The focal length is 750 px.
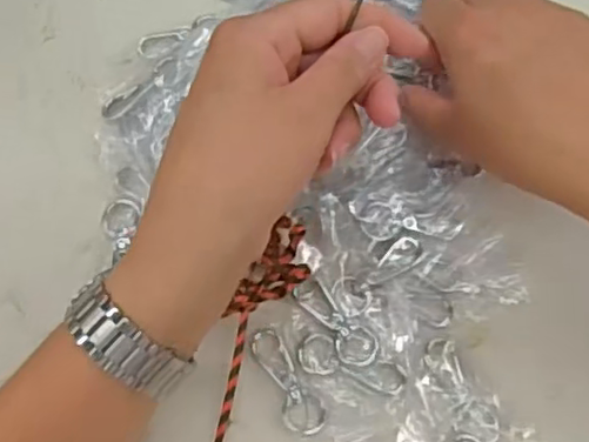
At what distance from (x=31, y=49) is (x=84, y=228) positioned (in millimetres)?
125

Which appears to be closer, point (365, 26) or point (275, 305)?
point (365, 26)

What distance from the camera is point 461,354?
39.5cm

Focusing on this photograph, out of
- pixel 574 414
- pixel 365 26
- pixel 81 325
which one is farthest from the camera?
pixel 574 414

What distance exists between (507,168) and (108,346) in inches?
7.89

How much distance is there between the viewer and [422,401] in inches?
15.05

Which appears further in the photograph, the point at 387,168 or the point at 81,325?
the point at 387,168

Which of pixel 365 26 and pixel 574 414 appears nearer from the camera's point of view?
pixel 365 26

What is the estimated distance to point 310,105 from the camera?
0.316 m

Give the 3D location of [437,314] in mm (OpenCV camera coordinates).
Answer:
(76, 49, 400)

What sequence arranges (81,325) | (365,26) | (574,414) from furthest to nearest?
(574,414)
(365,26)
(81,325)

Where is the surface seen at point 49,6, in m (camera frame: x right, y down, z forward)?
(-0.158, -0.139, 0.476)

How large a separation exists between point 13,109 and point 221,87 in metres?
0.200

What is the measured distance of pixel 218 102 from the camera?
0.301m

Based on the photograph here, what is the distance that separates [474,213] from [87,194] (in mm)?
220

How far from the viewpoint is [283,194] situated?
31.8 centimetres

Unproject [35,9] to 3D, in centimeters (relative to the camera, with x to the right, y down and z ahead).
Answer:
(-16.6, -13.6, 47.3)

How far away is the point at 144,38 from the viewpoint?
0.458 m

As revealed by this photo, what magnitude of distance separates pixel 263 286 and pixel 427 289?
0.290 feet

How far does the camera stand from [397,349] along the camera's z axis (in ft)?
1.284

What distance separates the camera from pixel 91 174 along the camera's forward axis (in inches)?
17.12

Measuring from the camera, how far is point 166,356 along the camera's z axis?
1.018 feet

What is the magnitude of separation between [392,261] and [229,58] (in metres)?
0.153
